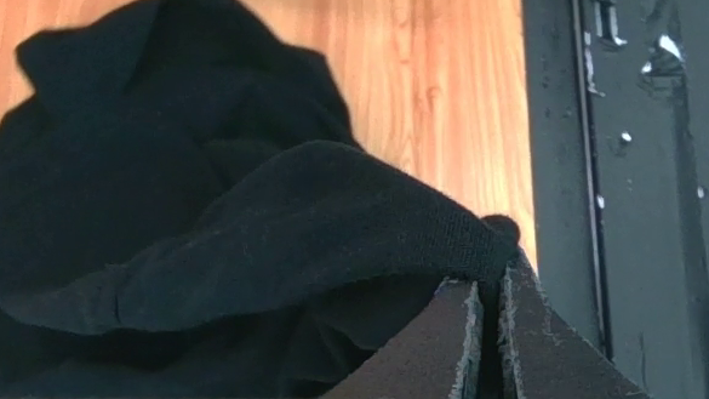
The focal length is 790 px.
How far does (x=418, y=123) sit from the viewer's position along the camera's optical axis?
0.475 metres

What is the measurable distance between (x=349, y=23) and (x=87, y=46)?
5.91 inches

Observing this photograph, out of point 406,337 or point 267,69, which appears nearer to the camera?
point 406,337

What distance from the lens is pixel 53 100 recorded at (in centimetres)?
42.3

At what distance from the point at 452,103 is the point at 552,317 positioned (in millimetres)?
379

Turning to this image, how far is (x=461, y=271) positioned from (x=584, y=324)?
34.0 cm

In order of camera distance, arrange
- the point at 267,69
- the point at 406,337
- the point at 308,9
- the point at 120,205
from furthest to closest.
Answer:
the point at 308,9, the point at 267,69, the point at 120,205, the point at 406,337

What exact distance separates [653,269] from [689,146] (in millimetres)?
81

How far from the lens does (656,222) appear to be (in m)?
0.448

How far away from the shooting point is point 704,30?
470 millimetres

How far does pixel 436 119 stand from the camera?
47.4 centimetres

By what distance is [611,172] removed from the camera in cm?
45.8

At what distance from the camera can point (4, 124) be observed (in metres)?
0.440

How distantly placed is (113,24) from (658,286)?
13.01 inches

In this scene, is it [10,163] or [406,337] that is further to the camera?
[10,163]

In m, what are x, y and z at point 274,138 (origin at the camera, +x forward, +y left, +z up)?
(0.427, 0.040, 0.032)

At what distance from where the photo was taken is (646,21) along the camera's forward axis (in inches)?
18.75

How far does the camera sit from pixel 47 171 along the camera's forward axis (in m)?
0.409

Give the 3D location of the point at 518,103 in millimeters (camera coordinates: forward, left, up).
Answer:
(472, -101, 59)

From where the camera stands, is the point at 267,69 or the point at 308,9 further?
the point at 308,9

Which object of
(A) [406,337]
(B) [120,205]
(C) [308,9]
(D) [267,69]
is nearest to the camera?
(A) [406,337]

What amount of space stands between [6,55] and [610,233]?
37.1cm

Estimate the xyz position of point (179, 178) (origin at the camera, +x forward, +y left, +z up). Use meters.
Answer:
(0.399, 0.081, 0.010)
